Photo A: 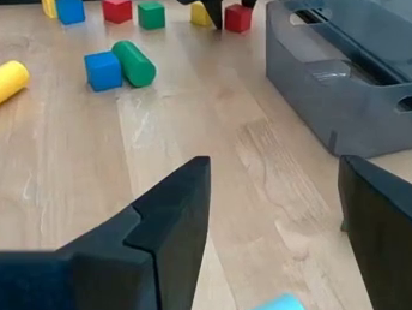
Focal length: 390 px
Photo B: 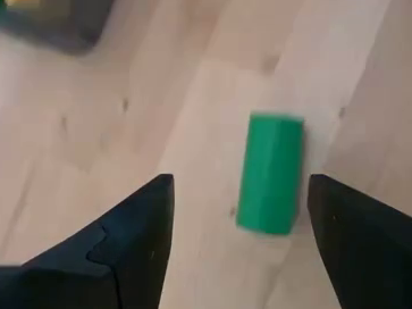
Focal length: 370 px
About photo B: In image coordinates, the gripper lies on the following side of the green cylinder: left.
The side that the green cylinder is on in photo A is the left.
